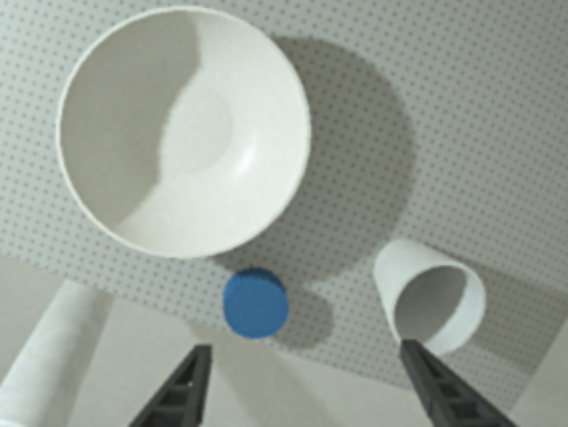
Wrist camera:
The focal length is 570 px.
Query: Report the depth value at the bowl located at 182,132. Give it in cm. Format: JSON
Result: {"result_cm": 43.9}
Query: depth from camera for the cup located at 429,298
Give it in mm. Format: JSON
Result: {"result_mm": 480}
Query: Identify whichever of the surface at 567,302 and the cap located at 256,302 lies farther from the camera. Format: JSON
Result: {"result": "surface at 567,302"}
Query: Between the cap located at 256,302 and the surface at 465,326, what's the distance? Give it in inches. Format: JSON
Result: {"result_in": 6.7}
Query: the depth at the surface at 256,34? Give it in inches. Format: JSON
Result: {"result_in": 14.8}
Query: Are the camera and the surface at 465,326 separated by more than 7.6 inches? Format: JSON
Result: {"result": true}
